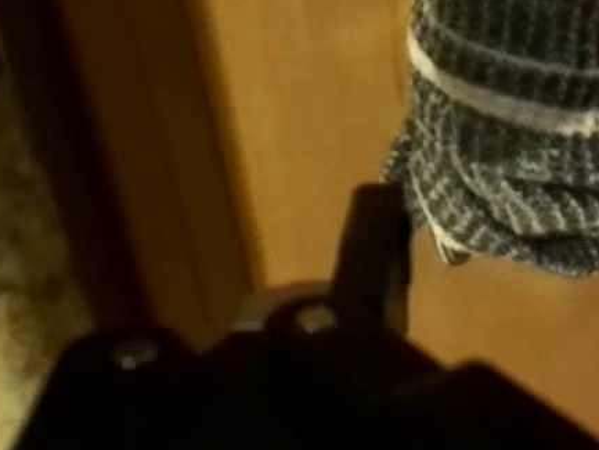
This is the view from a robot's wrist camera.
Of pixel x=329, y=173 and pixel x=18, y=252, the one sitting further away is pixel x=329, y=173.
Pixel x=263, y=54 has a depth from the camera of 19.8 cm.
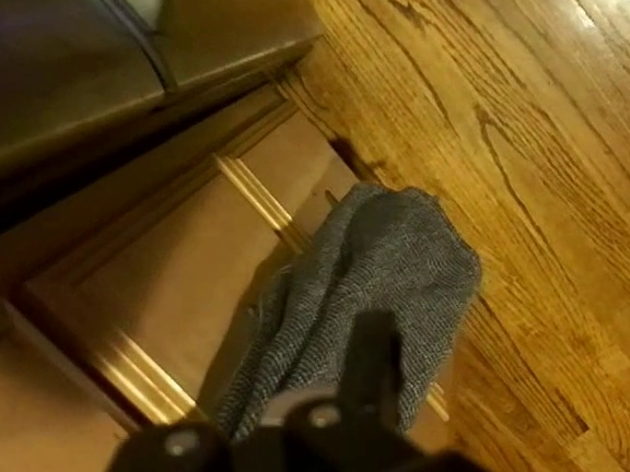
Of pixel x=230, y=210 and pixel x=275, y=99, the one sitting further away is pixel x=275, y=99.
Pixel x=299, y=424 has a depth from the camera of 11.4 cm.
